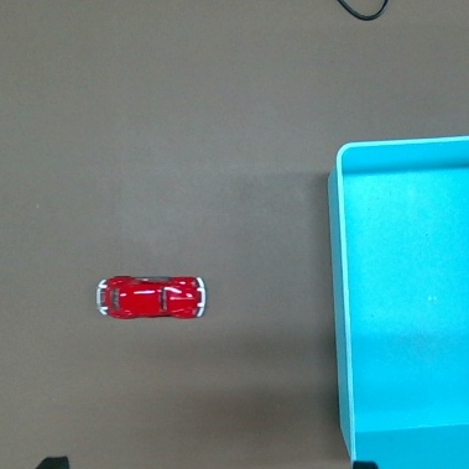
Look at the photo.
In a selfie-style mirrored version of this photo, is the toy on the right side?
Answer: yes
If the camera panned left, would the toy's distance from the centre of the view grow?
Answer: no
